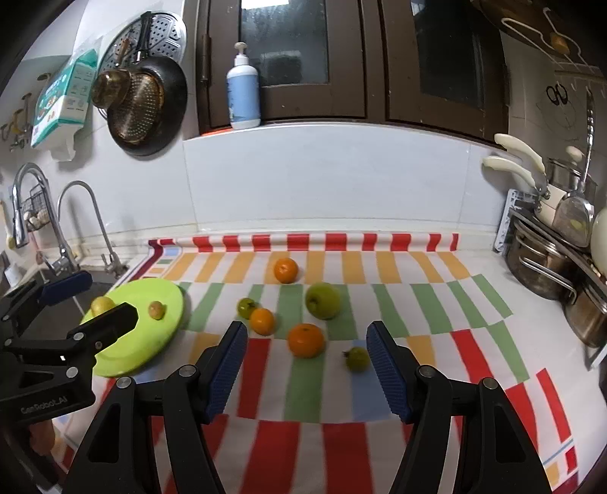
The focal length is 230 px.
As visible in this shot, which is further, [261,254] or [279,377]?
[261,254]

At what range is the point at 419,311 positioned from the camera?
31.3cm

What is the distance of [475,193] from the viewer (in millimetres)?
407

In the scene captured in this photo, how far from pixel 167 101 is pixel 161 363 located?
1.438 feet

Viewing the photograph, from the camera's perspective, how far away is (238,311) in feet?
1.014

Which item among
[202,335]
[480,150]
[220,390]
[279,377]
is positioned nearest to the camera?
[220,390]

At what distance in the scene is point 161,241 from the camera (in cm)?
47.1

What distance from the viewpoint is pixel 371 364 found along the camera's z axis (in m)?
0.245

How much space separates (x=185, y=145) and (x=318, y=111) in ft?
0.915

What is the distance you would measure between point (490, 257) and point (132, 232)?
89.8cm

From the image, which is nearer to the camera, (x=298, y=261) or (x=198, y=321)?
(x=198, y=321)

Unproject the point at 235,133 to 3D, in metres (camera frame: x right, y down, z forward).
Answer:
(-0.132, -0.239, 0.376)

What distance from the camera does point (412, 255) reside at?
17.58 inches

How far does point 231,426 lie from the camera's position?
181mm

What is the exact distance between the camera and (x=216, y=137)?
1.240 ft

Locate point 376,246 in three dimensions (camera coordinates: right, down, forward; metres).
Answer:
(0.141, -0.030, 0.460)

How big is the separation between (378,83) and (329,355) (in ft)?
1.652

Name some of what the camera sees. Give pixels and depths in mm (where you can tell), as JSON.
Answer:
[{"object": "pale yellow fruit", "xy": [103, 305]}, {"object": "small brownish fruit", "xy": [156, 310], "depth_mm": 292}]
